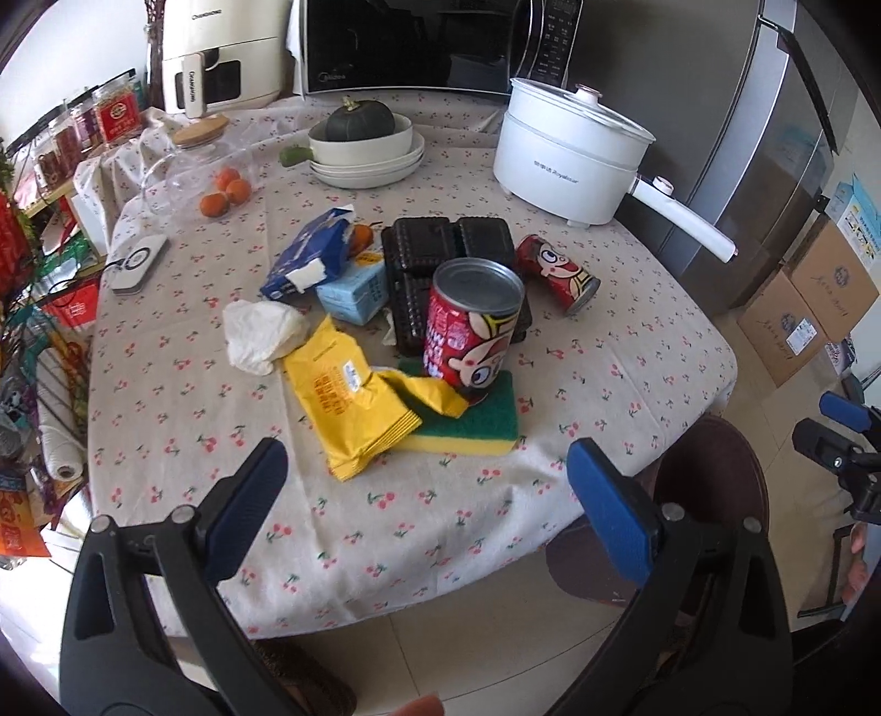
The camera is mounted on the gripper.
<question>Splitting the image down the middle and listing items per half, on which half's list, right or left, does the white tissue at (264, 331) appear?</question>
<answer>Left.</answer>
<question>Where would you grab the white tissue, its left or right side, to pull it out toward the nearest side edge of the image?</question>
<answer>Left.</answer>
